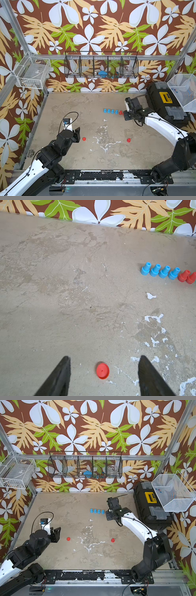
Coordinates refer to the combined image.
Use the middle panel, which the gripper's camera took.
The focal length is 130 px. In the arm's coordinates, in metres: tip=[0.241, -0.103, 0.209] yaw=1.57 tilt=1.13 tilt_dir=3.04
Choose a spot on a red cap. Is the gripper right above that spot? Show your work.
Red cap: at (103, 371)
Spot straight below the gripper: (84, 383)
Gap right in the image ≈ 0.036 m
Gap up in the image ≈ 0.020 m
Image right, in the arm's axes = (cos(yaw), sin(yaw)) = (cos(1.57), sin(1.57)) = (0.001, 1.000)
Image up, in the arm's axes = (-sin(yaw), cos(yaw)) = (-1.000, 0.001)
Move = gap right × image right + gap up × image up = 0.036 × (0.001, 1.000) + 0.020 × (-1.000, 0.001) = (-0.020, 0.036) m
Target = tip + move = (0.241, -0.103) + (-0.020, 0.036) = (0.221, -0.067) m
Distance to move = √((-0.020)² + 0.036²) = 0.041 m
Lined up (within 0.02 m)? 0.041 ≥ 0.02, so no
